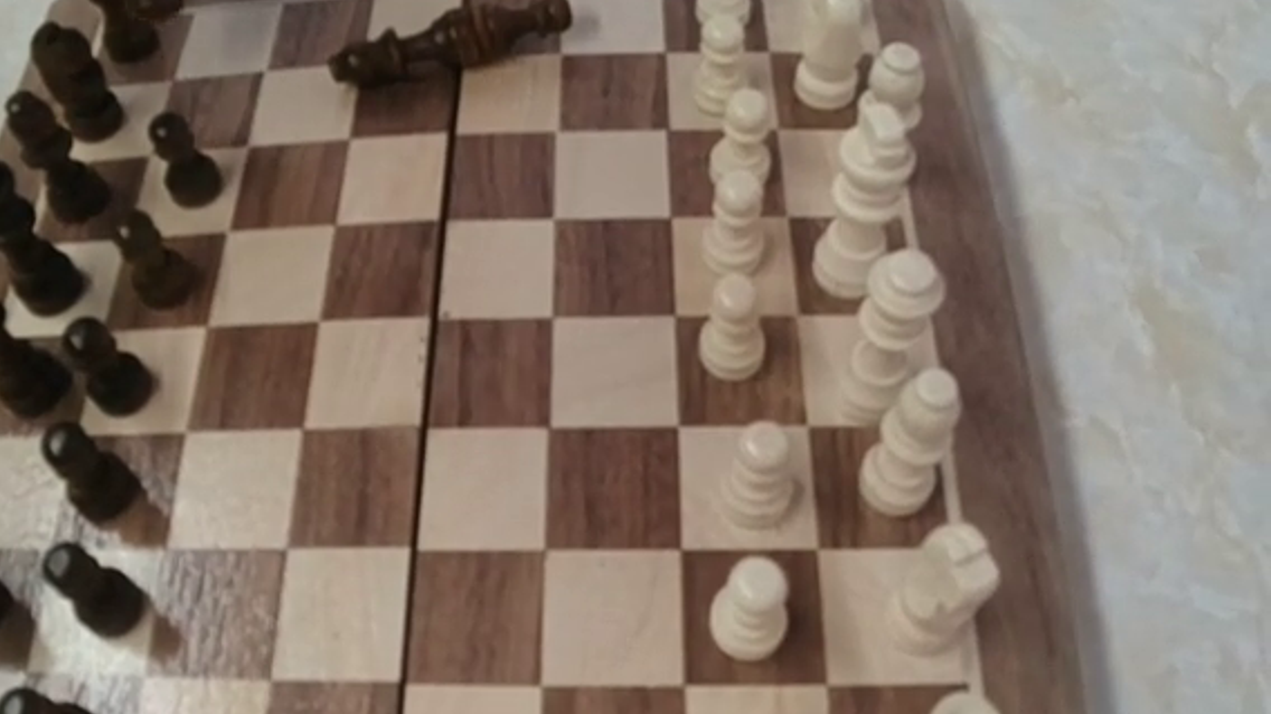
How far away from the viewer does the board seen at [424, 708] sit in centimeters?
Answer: 23.4cm
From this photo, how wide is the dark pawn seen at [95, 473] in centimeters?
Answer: 1.3cm
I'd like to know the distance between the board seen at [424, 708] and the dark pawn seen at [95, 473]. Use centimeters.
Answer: 9.2cm
